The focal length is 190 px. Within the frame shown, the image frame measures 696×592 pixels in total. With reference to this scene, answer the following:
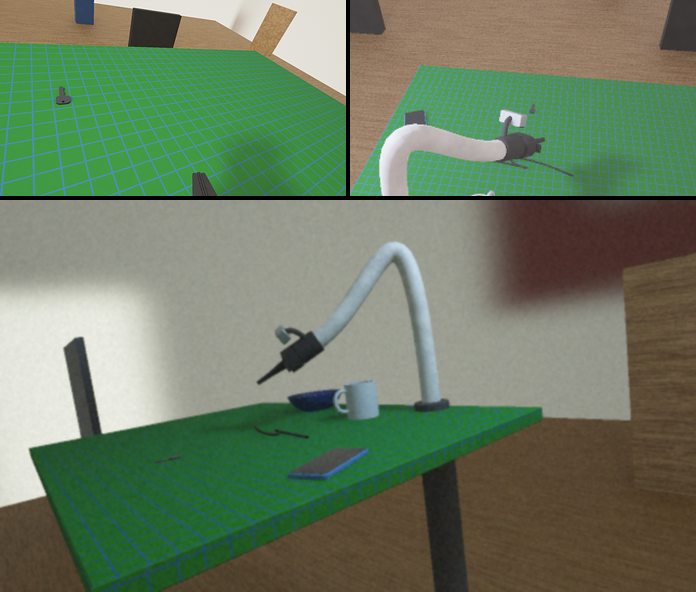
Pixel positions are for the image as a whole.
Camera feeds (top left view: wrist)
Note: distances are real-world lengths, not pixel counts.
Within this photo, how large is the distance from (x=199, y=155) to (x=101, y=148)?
0.473ft

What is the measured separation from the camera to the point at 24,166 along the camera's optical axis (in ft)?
0.700

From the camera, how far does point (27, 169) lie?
0.212 meters

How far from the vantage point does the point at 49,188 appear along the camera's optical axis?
20.2cm

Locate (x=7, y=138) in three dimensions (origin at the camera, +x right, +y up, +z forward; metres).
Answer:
(-0.205, -0.050, 0.234)

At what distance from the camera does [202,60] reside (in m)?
0.605

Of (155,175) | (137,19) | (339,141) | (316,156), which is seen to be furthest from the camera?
(137,19)

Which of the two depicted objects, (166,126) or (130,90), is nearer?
(166,126)

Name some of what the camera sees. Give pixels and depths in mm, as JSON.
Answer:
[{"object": "key", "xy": [62, 98], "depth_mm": 309}]

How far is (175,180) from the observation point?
0.248 metres

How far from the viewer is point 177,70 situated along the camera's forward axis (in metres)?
0.498

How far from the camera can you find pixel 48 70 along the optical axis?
359mm

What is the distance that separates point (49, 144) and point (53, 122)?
0.039 m

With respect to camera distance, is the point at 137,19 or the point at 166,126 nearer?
the point at 166,126

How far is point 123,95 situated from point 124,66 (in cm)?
11.0

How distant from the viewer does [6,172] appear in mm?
203

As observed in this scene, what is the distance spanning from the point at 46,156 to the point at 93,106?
10.5 cm

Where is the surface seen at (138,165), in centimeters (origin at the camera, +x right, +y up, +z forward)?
(-4.7, -9.0, 25.1)
